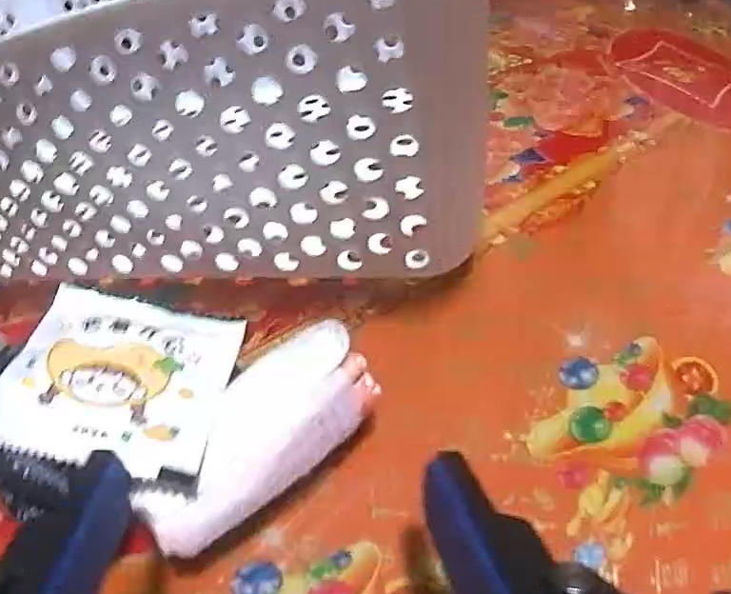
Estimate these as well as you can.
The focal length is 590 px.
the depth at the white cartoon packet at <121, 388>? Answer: I'd estimate 149 mm.
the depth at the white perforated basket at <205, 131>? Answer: I'd estimate 164 mm.
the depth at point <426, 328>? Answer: I'd estimate 207 mm.
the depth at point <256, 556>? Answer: I'd estimate 151 mm.
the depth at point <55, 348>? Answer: I'd estimate 156 mm.
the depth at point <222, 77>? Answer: I'd estimate 151 mm.
